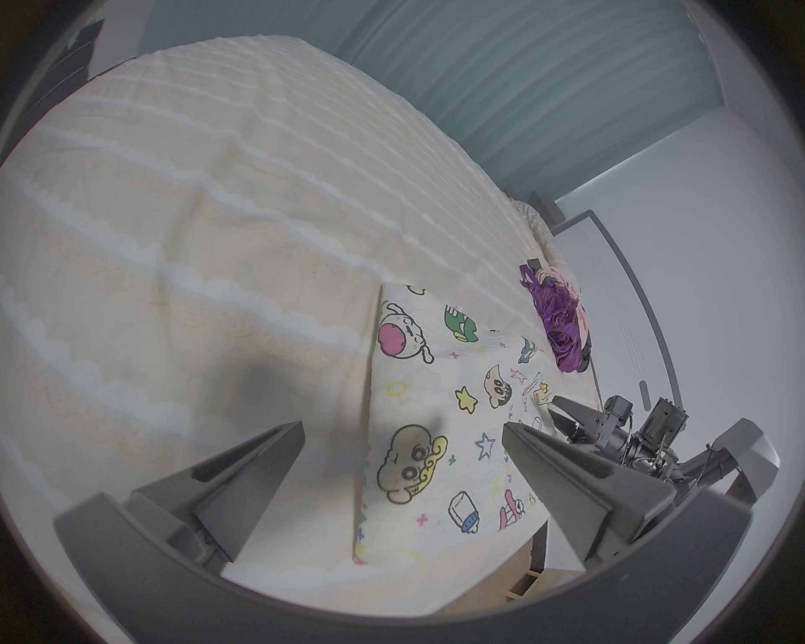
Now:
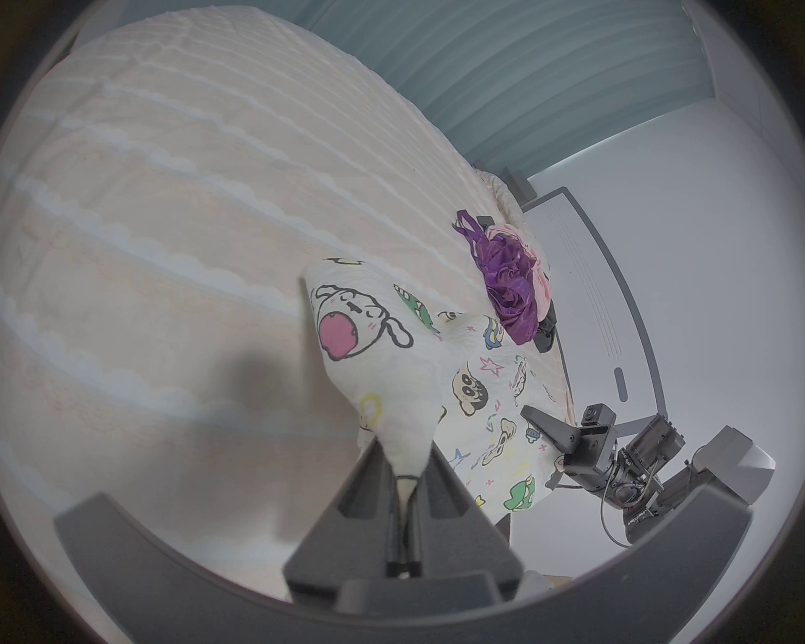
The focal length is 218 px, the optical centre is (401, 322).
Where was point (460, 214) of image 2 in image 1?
[523, 269]
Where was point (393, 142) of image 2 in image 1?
[473, 210]
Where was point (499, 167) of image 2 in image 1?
[528, 191]
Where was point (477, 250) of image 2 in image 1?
[536, 299]
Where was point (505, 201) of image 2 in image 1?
[541, 231]
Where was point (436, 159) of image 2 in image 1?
[493, 210]
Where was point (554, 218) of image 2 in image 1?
[582, 242]
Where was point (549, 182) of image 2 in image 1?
[576, 205]
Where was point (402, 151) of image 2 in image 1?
[480, 218]
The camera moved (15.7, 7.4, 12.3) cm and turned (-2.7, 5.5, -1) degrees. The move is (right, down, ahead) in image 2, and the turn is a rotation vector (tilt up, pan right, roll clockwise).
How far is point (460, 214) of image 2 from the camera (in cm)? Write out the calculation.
Same point in image 1: (523, 269)
Lens distortion: too large to triangulate
Estimated depth ≈ 46.3 cm
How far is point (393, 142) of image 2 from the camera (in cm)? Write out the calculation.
Same point in image 1: (473, 210)
Lens distortion: too large to triangulate
Estimated depth ≈ 37.6 cm
